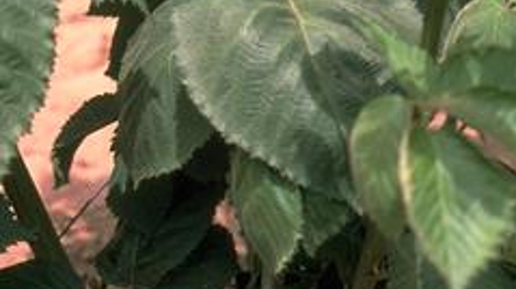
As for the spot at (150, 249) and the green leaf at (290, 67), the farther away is the spot at (150, 249).
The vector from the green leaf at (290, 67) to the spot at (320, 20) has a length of 2.5 centimetres.
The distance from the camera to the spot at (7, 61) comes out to 74.0 centimetres.
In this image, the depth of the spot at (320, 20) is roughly 76.3 centimetres.
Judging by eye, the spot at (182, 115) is 78.2 centimetres from the camera.
